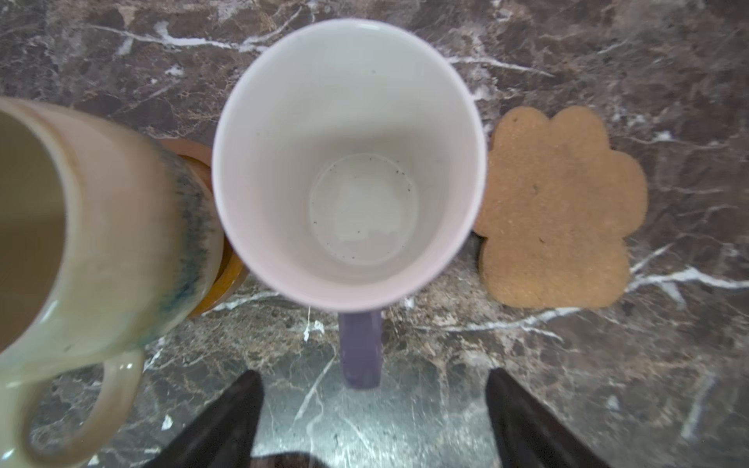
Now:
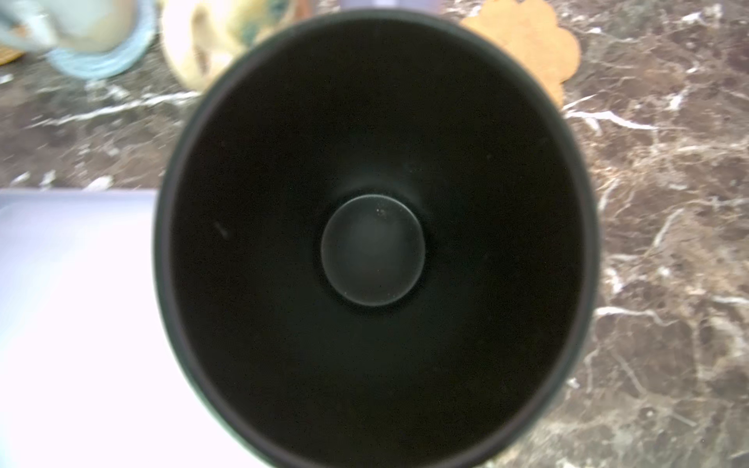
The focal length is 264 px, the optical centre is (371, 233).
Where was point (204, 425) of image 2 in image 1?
out of view
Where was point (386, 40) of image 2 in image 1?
moved
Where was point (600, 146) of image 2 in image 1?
[684, 324]
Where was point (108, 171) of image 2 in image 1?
out of view
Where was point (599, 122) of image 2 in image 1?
[681, 287]
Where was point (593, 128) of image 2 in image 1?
[673, 299]
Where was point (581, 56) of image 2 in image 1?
[646, 185]
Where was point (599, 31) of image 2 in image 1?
[669, 136]
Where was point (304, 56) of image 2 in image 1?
moved
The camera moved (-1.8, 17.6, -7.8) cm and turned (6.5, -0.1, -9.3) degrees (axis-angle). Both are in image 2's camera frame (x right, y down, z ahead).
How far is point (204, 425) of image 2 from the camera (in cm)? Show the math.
Same point in image 1: out of view, so can't triangulate
Depth ≈ 19.4 cm
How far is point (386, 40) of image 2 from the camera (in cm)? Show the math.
Same point in image 1: it moved, so can't triangulate
Depth ≈ 6.0 cm
